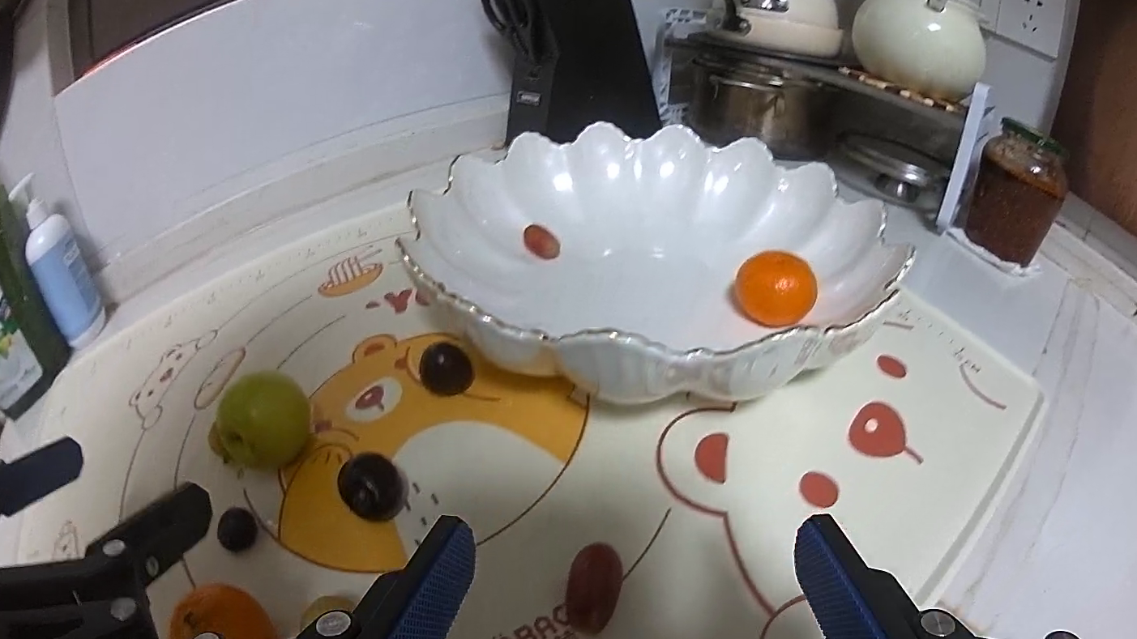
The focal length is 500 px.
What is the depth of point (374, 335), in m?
0.274
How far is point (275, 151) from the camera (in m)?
0.377
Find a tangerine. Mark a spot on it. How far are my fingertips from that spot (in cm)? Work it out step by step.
Where the fingertips would meet: at (637, 523), depth ≈ 12.9 cm
Tangerine: at (775, 287), depth ≈ 26.1 cm
Forward = object depth - fingertip depth = 26.1 - 12.9 = 13.2 cm
Right of the fingertips ≈ 7.6 cm
Down from the fingertips ≈ -9.0 cm
Total distance = √(forward² + right² + down²) = √(13.2² + 7.6² + (-9.0)²) = 17.7 cm
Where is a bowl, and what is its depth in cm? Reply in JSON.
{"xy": [651, 364], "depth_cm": 17.3}
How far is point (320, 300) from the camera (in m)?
0.300
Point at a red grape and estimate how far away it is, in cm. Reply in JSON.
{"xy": [595, 588], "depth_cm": 16.2}
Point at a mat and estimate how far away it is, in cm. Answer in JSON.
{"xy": [935, 477], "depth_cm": 21.6}
